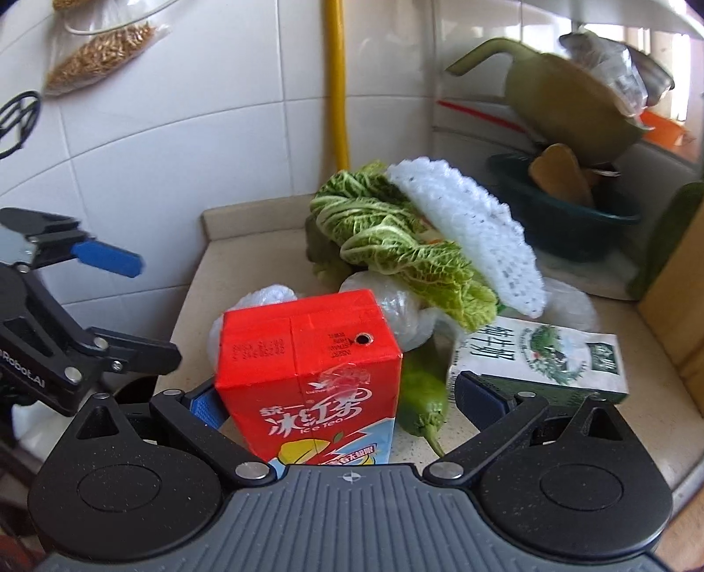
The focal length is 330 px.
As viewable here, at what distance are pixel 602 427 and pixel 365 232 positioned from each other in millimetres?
145

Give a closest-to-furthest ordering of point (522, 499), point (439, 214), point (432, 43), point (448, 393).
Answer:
1. point (522, 499)
2. point (439, 214)
3. point (448, 393)
4. point (432, 43)

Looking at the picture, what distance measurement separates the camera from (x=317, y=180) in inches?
16.02

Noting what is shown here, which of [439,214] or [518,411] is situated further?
[439,214]

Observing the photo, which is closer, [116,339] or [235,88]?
[116,339]

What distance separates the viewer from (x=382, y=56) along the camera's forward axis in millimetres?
317

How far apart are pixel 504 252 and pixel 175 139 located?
0.398 m

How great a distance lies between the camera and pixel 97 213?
1.195 ft

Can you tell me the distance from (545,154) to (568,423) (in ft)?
0.881

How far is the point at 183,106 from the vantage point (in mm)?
313

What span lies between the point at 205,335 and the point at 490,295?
232 millimetres

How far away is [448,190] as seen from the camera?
0.579ft

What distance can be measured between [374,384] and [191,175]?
38.9 centimetres

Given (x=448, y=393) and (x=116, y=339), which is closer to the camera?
(x=116, y=339)

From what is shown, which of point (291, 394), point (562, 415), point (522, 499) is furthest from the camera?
point (291, 394)

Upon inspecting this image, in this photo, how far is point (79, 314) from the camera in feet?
1.474

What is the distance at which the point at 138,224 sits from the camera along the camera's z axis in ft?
1.287

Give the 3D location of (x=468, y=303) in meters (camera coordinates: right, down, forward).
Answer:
(0.060, 0.002, 0.167)

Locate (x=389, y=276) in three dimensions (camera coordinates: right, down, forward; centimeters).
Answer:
(1.8, -1.2, 17.5)

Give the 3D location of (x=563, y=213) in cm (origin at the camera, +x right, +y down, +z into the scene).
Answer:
(21.2, -8.7, 27.8)

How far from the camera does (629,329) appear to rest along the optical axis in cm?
24.7

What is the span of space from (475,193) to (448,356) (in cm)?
10.4

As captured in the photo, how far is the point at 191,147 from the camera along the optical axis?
0.349 metres
